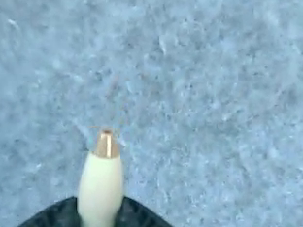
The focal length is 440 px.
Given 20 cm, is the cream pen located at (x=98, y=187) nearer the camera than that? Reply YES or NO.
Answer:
YES
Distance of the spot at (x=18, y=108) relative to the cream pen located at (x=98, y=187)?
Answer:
11.2 cm
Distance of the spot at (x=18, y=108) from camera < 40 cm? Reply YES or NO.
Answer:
YES
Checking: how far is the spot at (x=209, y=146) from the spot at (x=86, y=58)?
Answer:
7.3 cm
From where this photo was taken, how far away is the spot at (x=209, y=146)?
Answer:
21.2 cm
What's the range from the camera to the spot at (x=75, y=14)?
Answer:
20.5 cm
